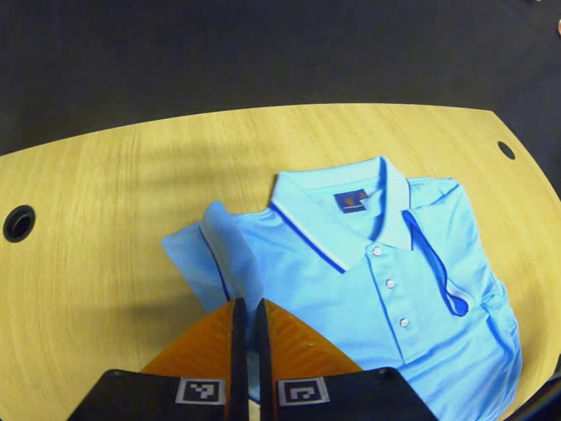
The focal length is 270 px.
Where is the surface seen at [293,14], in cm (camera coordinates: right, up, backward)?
(1.9, 20.8, -19.0)

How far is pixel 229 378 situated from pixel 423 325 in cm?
22.5

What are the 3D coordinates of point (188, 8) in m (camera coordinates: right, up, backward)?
(-0.072, 0.194, -0.155)

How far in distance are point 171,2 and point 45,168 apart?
0.861 feet

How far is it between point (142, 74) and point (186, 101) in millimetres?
71

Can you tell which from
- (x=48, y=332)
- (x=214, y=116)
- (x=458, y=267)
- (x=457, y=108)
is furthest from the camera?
(x=457, y=108)

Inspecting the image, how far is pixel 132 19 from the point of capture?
145 millimetres

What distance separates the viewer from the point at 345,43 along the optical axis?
0.782 feet

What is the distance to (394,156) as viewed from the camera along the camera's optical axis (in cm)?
32.1

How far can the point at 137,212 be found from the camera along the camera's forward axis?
0.231m

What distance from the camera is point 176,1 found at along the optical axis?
14.3 centimetres

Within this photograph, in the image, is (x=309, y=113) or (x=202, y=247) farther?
(x=309, y=113)

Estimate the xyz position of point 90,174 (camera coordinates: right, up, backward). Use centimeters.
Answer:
(-21.0, 4.5, -24.2)

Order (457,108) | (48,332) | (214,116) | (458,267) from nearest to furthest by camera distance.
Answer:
(48,332) → (458,267) → (214,116) → (457,108)

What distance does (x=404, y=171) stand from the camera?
312 mm

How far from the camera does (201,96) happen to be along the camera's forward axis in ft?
0.907

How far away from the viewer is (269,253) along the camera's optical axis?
0.234 m

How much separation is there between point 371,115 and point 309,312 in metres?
0.310

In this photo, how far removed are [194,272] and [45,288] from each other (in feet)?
0.509

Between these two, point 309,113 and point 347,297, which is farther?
point 309,113

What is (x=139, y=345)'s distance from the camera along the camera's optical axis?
6.67 inches

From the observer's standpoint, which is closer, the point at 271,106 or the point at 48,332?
the point at 48,332

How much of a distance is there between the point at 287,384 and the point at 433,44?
1.361ft
